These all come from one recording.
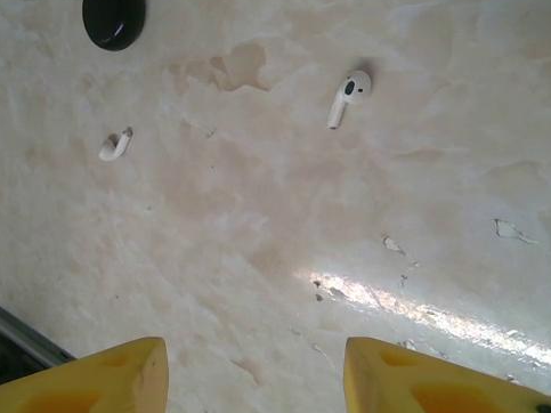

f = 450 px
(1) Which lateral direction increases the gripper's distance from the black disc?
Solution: Right
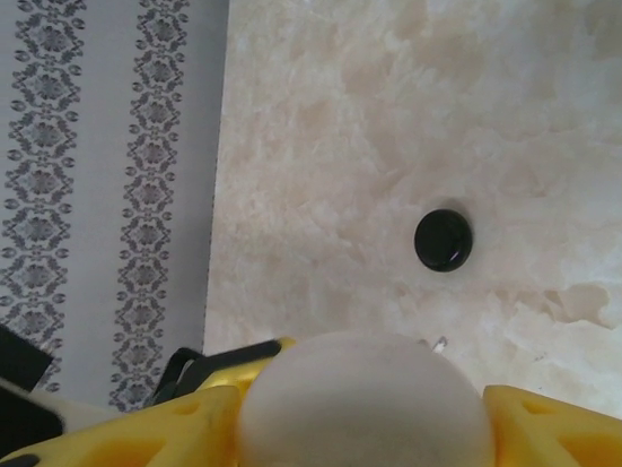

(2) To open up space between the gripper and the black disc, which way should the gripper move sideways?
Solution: Left
